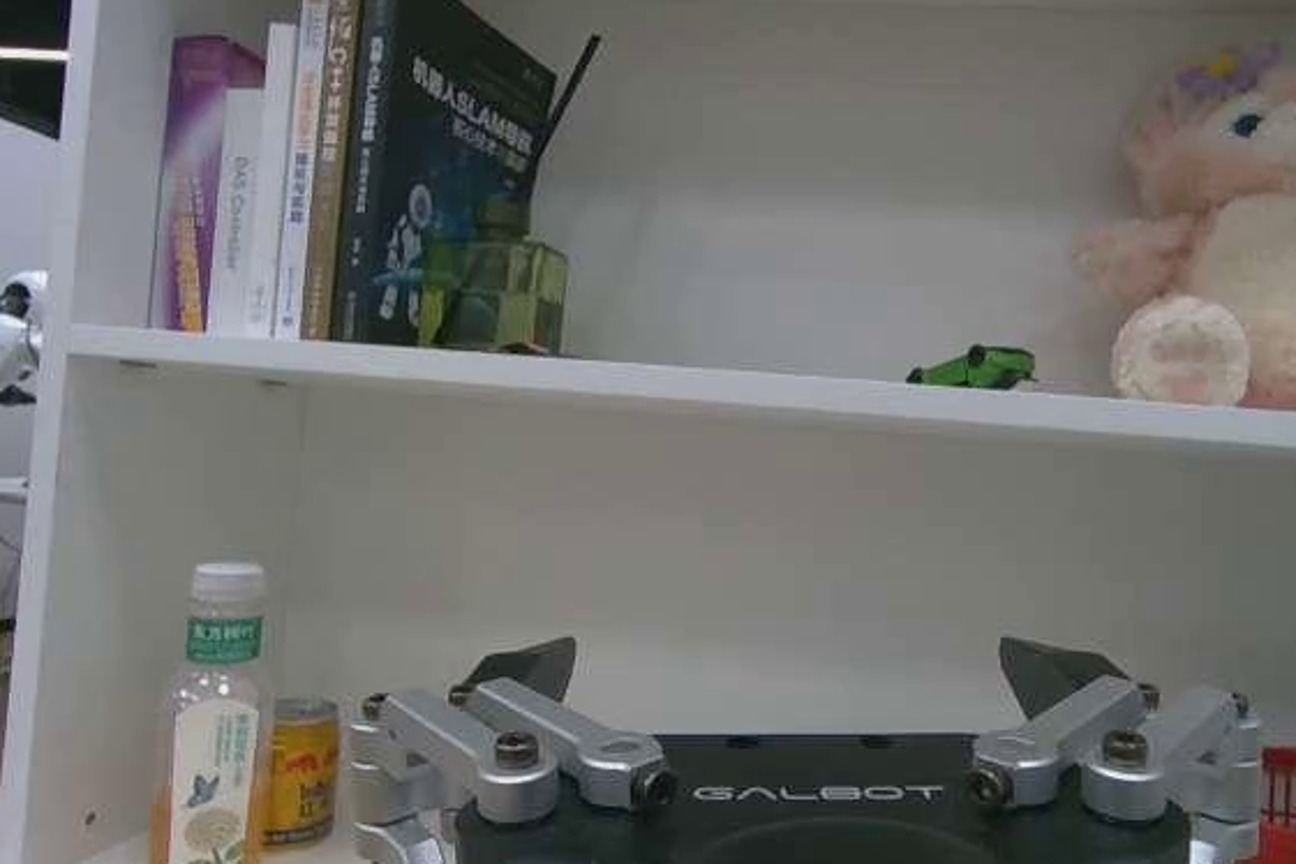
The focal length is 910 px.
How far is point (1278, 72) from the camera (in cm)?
58.9
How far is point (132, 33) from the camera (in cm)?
57.1
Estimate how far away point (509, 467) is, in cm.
75.4
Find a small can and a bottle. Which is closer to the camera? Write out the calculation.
Small can: pixel (306, 735), depth ≈ 62.7 cm
Bottle: pixel (218, 698), depth ≈ 54.1 cm
Compare the depths: 54.1 < 62.7
Closer to the camera: bottle
